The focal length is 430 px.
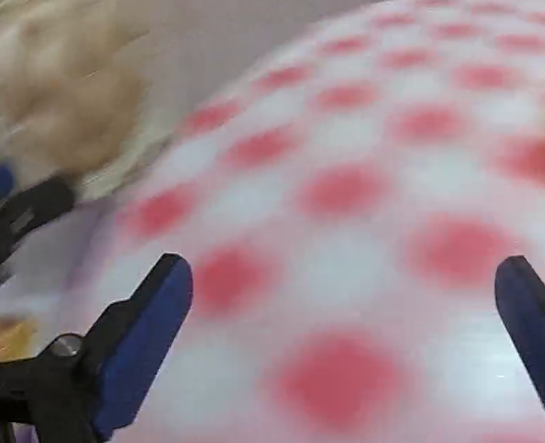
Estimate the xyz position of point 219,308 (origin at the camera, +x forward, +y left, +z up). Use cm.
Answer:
(25.0, 3.2, -5.2)

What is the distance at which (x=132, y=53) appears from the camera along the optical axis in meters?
0.840

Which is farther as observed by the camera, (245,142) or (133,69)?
(133,69)

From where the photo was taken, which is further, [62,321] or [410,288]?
[62,321]

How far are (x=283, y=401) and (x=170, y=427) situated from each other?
0.061m

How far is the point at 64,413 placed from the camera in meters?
0.065

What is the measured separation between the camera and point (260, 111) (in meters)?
0.427

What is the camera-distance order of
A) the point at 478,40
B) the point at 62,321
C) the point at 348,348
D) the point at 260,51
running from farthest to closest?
the point at 260,51 → the point at 478,40 → the point at 62,321 → the point at 348,348

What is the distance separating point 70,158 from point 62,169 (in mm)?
28

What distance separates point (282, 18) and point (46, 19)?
66.6 cm

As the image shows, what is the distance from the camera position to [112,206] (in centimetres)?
36.4

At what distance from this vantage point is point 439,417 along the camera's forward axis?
16.6 centimetres

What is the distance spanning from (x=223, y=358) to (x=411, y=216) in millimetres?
144

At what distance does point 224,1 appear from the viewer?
110.6cm

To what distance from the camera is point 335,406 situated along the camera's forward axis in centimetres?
18.7

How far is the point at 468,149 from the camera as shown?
0.971 ft

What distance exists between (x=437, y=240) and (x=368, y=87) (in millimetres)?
224

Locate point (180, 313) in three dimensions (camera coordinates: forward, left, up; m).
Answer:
(0.115, 0.026, -0.026)

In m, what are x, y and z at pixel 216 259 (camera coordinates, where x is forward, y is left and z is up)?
(0.283, 0.037, -0.026)

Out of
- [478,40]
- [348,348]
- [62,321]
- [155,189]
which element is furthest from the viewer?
[478,40]

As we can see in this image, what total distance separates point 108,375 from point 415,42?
50.9cm

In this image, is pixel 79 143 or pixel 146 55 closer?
pixel 79 143

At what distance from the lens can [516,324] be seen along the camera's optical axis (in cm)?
8.6
